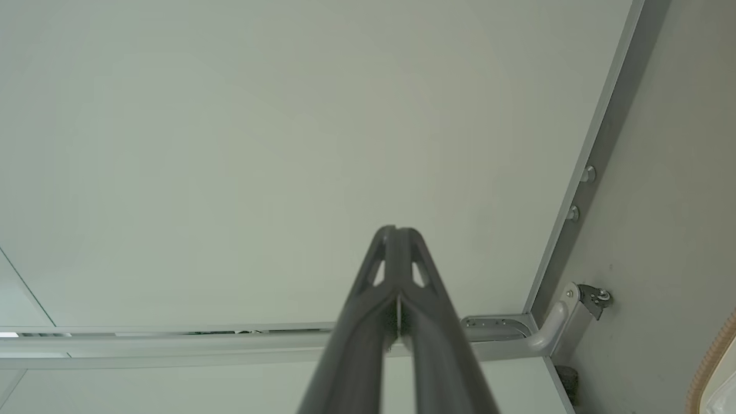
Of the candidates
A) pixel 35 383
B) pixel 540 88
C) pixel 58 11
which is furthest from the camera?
pixel 35 383

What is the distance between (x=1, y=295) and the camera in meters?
0.754

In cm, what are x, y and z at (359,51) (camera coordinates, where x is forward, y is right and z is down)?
(58.0, -1.1, -24.1)

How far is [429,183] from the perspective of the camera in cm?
71.4

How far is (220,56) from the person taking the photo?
1.845 ft

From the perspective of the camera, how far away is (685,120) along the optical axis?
0.532 metres

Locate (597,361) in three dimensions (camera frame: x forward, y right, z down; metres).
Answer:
(0.740, 0.471, 0.317)

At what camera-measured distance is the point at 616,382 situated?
67.8cm

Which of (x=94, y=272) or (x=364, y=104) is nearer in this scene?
(x=364, y=104)

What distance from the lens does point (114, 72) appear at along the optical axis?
559mm

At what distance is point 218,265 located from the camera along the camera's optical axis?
0.769 meters

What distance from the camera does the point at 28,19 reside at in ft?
1.672

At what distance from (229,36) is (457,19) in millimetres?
340

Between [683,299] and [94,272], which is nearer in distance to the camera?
[683,299]

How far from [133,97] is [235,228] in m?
0.277

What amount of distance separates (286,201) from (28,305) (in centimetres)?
58.2

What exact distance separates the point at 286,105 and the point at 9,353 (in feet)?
2.644

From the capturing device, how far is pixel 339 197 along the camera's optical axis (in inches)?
28.13

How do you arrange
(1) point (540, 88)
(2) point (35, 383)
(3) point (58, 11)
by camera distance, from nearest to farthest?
1. (3) point (58, 11)
2. (1) point (540, 88)
3. (2) point (35, 383)

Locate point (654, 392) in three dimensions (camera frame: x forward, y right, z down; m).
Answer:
(0.583, 0.473, 0.306)

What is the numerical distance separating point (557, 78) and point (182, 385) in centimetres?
91.2

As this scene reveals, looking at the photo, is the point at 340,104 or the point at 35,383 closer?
the point at 340,104

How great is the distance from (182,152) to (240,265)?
0.254 meters
